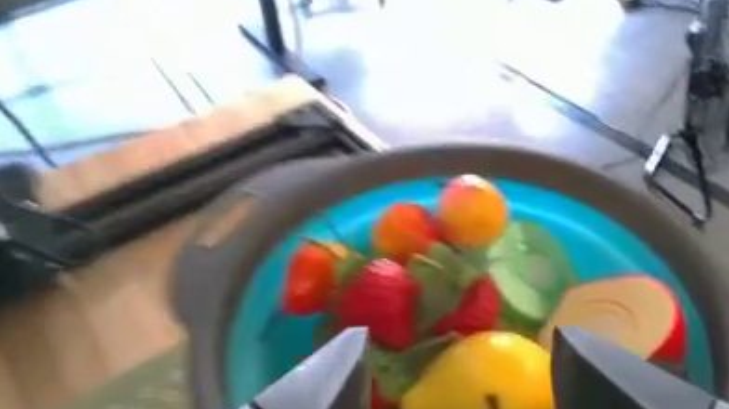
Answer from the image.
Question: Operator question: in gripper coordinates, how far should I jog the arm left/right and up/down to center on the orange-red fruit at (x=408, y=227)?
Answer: The gripper should go 1.3 centimetres left and 3.1 centimetres down.

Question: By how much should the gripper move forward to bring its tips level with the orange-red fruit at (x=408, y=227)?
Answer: About 15.7 centimetres.

